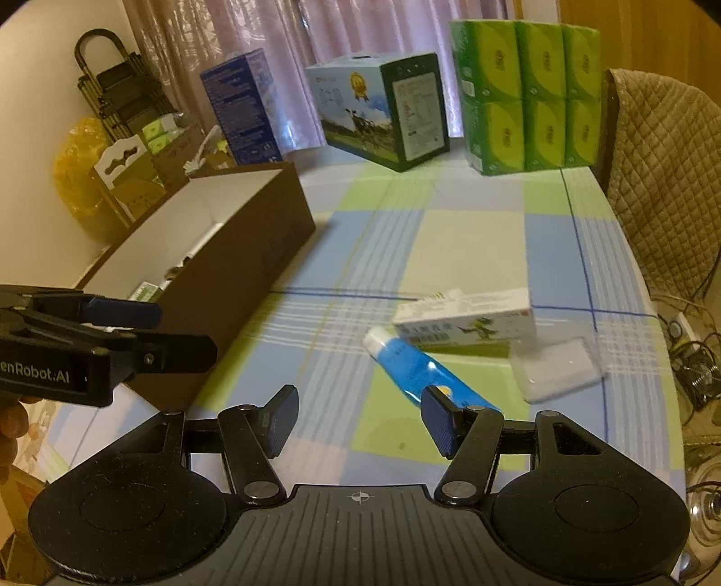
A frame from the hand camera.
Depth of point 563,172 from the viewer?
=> 47.4cm
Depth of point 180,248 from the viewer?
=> 54.0cm
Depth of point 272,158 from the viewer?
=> 59.3cm
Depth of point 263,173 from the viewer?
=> 45.5cm
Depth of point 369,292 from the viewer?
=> 39.4cm
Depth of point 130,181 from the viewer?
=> 101.7cm
